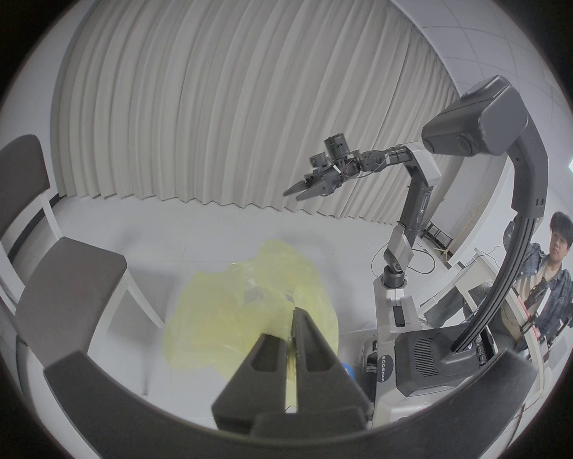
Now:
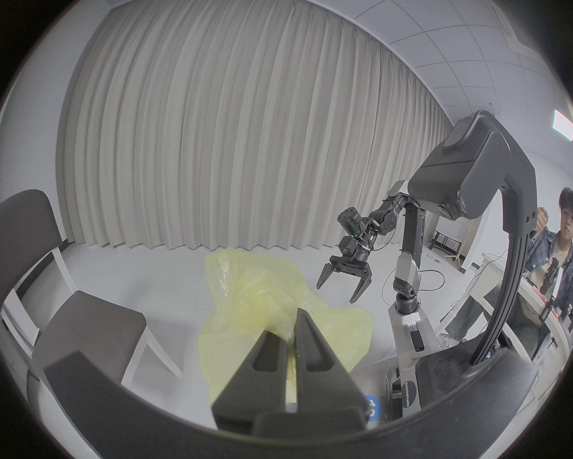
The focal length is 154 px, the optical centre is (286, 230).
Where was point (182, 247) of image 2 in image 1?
[174, 199]
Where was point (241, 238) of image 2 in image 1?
[235, 195]
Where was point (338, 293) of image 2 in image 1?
[325, 261]
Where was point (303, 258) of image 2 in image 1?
[296, 221]
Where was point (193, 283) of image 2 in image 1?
[182, 235]
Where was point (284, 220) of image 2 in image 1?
[281, 181]
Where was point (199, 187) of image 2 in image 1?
[196, 138]
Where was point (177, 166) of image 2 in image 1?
[175, 114]
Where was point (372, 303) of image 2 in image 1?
[357, 275]
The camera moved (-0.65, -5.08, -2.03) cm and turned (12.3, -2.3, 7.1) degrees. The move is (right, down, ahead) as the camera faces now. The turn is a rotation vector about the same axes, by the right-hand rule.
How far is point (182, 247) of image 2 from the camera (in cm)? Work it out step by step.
Match in image 1: (174, 199)
Lens distortion: too large to triangulate
Depth by eye ~ 132.7 cm
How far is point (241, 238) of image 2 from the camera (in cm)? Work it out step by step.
Match in image 1: (235, 195)
Lens distortion: small
With the camera's turn undone = (235, 195) rotated by (-12.3, 2.3, -7.1) degrees = (241, 235)
Disparity in y = 235 - 238 = -3 px, too small to triangulate
Depth by eye ~ 150.3 cm
